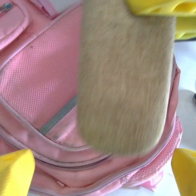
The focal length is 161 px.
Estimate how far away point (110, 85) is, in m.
0.087
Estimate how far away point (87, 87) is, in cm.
8.8
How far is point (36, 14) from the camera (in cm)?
20.5
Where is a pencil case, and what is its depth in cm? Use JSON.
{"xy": [124, 81], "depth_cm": 8.7}
